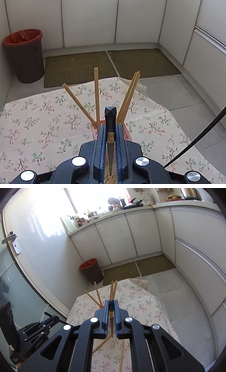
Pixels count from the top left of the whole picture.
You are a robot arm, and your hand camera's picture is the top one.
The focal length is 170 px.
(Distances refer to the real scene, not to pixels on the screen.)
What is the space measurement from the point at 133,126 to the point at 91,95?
7.01 inches

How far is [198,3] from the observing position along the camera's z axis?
813 millimetres

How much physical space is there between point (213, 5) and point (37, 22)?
1.130 m

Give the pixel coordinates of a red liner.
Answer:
[25,36]

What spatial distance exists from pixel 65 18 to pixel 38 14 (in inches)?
7.63

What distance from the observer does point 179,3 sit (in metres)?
0.987

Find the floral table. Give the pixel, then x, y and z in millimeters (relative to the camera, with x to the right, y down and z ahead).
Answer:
[48,128], at (-195, 110, 462)

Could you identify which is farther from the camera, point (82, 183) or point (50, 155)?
point (50, 155)

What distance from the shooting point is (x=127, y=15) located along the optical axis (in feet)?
3.764

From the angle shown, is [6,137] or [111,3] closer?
[6,137]

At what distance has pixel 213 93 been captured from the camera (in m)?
0.861

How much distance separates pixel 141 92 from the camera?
718 mm

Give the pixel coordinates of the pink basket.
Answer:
(95, 130)

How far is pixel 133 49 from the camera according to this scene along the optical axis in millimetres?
1404

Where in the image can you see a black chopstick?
(110, 120)

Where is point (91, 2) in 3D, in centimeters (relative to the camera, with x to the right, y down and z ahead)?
(-14.9, -61.6, 101.0)

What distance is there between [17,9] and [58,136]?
0.945m

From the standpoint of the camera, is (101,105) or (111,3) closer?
(101,105)

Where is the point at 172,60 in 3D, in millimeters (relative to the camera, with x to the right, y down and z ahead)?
(493, -259, 1289)

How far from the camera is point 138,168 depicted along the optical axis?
0.072 m

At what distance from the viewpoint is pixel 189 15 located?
36.43 inches
